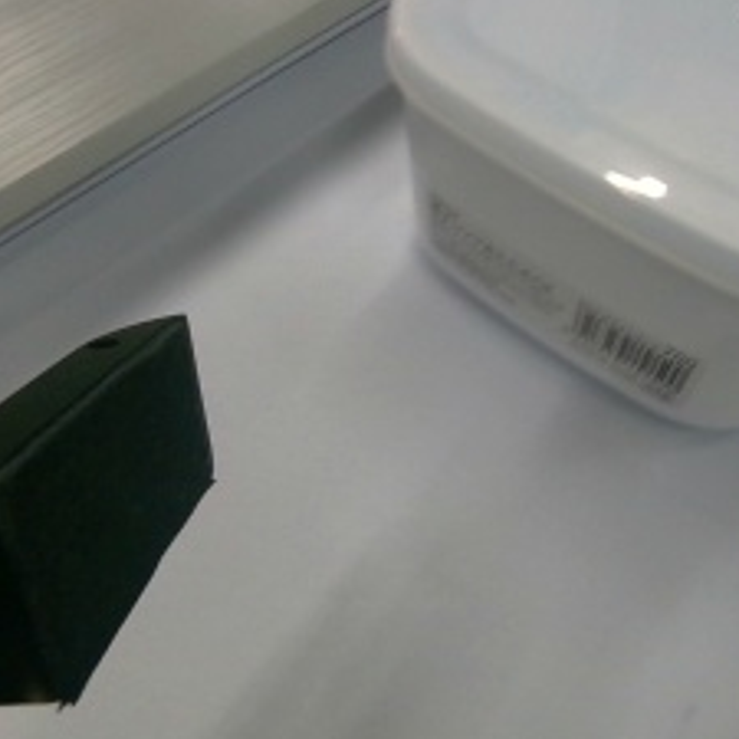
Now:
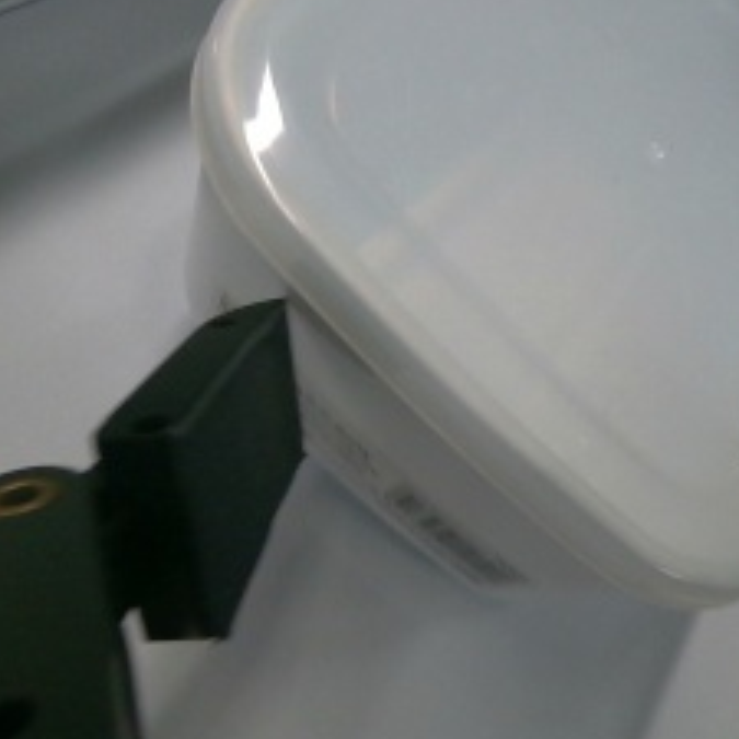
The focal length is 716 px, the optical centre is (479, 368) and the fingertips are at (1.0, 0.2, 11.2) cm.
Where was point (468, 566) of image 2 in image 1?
[652, 380]
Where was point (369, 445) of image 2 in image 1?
[548, 276]
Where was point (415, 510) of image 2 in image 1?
[596, 333]
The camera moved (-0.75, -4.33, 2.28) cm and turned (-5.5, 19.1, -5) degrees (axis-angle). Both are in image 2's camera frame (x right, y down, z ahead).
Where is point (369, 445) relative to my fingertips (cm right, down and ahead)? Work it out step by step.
Match in image 1: (548, 276)
Lens distortion: small
Corrected for the turn = (548, 276) rotated by (5.5, -19.1, 5) degrees = (316, 198)
Disparity in y = 198 - 445 = -247 px
Pixels from centre = 198 - 368 = -170 px
Depth = (focal length · move down - pixels from centre · move ahead) / disparity = (716 · (-4.33) - (-170) · 2.28) / (-247) = (-3100.28 - (-387.6)) / (-247) = -2712.68 / (-247) = 11.0 cm
Right of the camera = (x - centre x) · depth / focal length = (369 - 479) · 11.0 / 716 = -1.7 cm
Down from the camera = (y - centre y) · depth / focal length = (445 - 368) · 11.0 / 716 = 1.2 cm
From the fingertips = (right, down, depth) - fingertips = (-1.7, 1.2, 11.0) - (1.0, 0.2, 11.2) = (-2.7, 1.0, -0.2) cm
Between the fingers? maybe
